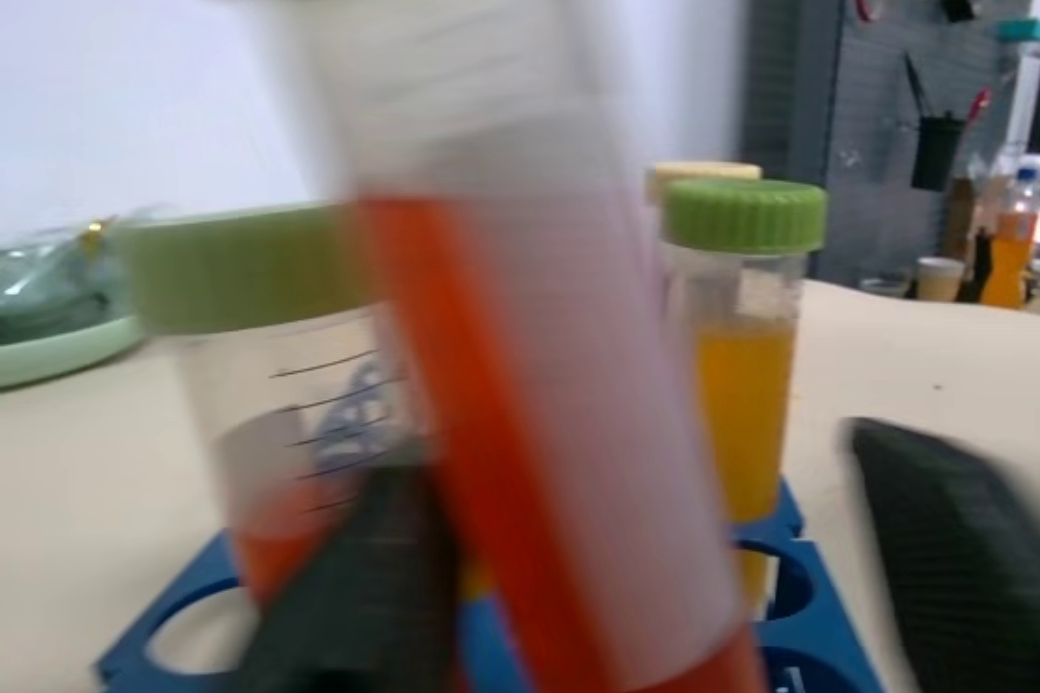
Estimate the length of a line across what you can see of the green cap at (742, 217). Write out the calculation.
True span ~ 3.3 cm
Opposite edges: (664, 217), (824, 217)
Apparent span = 824 - 664 = 160 px
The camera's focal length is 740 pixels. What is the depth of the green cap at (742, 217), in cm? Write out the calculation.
Depth = focal length * true span / apparent span = 740 * 3.3 / 160 = 15.3 cm
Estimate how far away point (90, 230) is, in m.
0.401
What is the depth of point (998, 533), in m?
0.069
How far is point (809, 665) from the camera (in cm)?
12.6
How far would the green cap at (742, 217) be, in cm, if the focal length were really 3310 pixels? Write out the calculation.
Depth = focal length * true span / apparent span = 3310 * 3.3 / 160 = 68.3 cm
